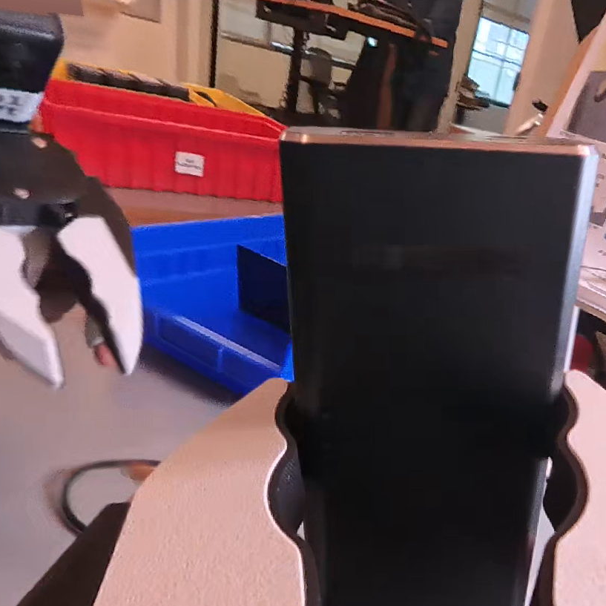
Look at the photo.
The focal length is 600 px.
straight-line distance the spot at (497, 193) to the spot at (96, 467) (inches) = 16.0
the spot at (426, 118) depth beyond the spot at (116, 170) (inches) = 117.9
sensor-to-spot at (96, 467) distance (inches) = 17.2
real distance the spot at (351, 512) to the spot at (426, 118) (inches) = 163.7
